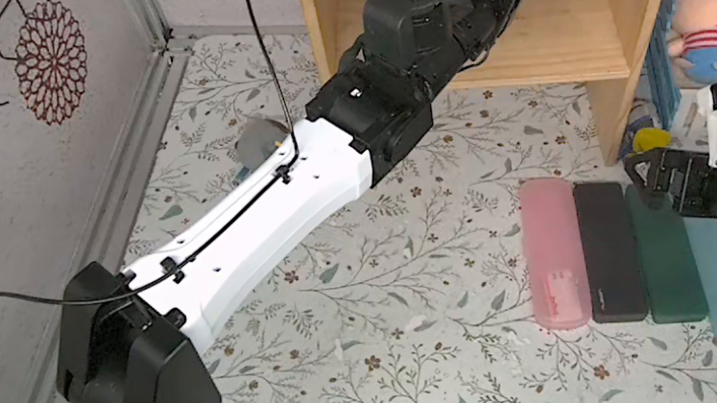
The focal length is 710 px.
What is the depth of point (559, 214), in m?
1.004
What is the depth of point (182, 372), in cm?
43.4
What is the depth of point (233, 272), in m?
0.467
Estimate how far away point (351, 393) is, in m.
0.856
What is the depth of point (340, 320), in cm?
90.8
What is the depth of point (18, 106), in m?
0.908
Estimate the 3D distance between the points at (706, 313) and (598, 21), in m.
0.400
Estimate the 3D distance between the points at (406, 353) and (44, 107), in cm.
58.3
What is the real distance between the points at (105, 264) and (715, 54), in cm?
92.1
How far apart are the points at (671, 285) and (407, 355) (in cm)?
35.1
